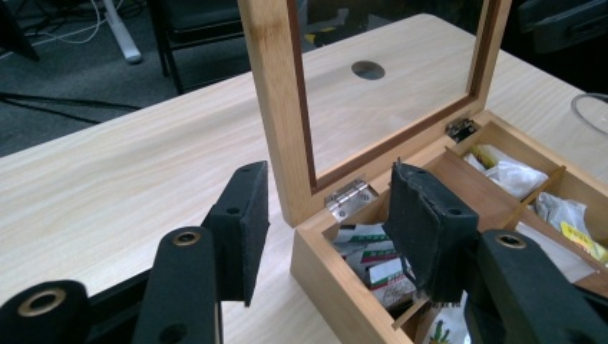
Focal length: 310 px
To fit around the hinge located at 356,195, the fingers should spread 1.8 cm.
The image puts the hinge located at 356,195 at a depth of 22.2 cm.
From where the picture was taken, the box located at 423,63 is about 22.8 cm away.
distance from the box located at 423,63 to the hinge located at 356,195 is roughly 10.9 cm
